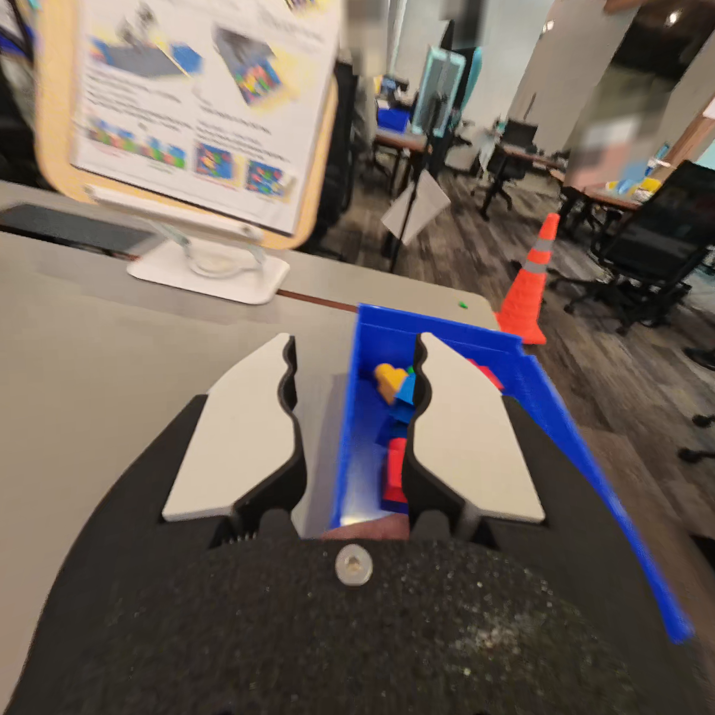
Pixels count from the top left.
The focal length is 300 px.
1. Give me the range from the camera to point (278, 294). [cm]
52.4 cm
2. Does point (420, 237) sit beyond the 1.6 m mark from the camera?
yes
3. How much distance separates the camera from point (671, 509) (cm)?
122.1 cm
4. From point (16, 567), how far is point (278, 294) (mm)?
419 mm
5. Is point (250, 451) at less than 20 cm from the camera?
yes
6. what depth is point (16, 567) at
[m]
0.213 m
